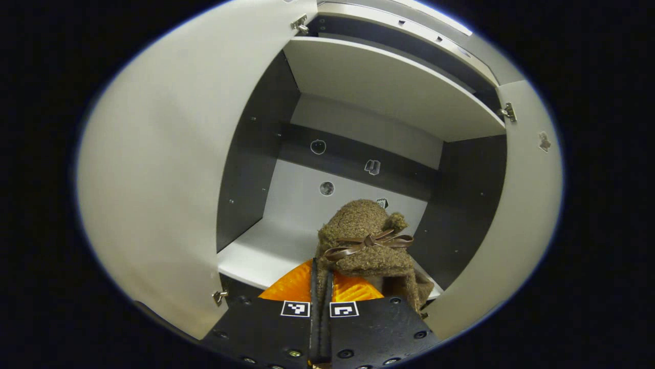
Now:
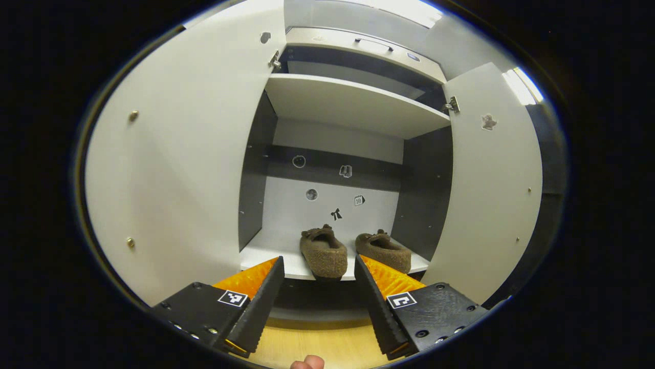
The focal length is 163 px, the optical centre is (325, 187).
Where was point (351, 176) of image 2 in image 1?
[377, 174]
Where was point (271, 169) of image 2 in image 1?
[284, 152]
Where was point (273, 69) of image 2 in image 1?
[297, 33]
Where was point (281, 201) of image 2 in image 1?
[290, 190]
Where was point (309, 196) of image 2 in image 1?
[324, 189]
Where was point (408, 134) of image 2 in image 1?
[451, 136]
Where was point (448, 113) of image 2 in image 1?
[504, 119]
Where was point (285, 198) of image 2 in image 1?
[295, 188]
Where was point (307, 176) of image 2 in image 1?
[325, 166]
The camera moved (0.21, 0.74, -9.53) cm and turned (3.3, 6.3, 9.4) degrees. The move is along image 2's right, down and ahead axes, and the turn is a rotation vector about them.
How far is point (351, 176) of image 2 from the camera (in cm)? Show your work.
Same point in image 1: (377, 174)
Lens distortion: small
Without the rotation = (377, 174) rotated by (-3.3, -6.3, -9.4) degrees = (356, 177)
Disparity in x = 356 - 351 = 5 px, too small to triangulate
Depth ≈ 54.7 cm
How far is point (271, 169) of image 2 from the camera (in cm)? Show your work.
Same point in image 1: (284, 152)
Lens distortion: small
Without the rotation = (284, 152) rotated by (-3.3, -6.3, -9.4) degrees = (260, 169)
Disparity in x = 260 - 271 = -11 px
Pixels from centre = 260 - 325 = -65 px
Depth = (focal length · move right - pixels from centre · move ahead) / disparity = (163 · 0.21 - (-65) · (-9.53)) / (-11) = (34.23 - 619.45) / (-11) = -585.22 / (-11) = 53.2 cm
